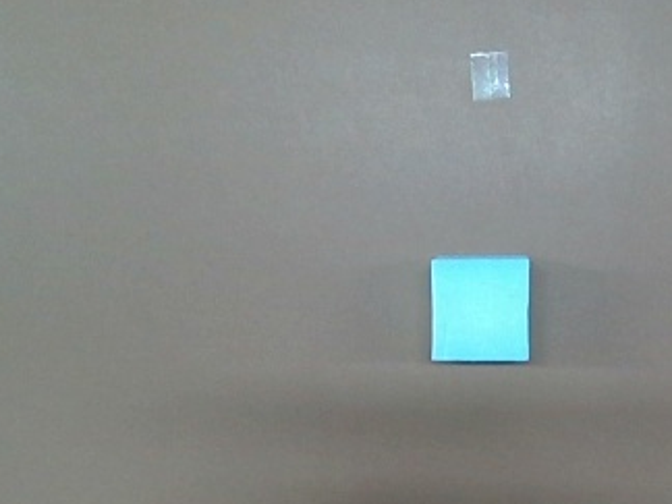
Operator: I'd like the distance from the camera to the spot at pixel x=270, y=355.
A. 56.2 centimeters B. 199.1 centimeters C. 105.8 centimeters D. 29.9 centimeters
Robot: A
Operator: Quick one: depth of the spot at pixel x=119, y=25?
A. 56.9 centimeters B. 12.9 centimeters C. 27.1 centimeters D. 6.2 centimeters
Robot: A
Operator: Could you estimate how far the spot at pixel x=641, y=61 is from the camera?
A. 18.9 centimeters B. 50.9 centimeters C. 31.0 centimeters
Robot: B
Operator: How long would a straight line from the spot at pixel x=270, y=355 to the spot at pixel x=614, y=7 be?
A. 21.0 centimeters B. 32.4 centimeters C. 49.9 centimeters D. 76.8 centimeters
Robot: B
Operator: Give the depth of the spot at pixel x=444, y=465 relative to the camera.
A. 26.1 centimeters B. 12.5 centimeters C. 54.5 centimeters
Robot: C
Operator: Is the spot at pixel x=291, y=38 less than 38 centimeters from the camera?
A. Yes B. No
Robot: B
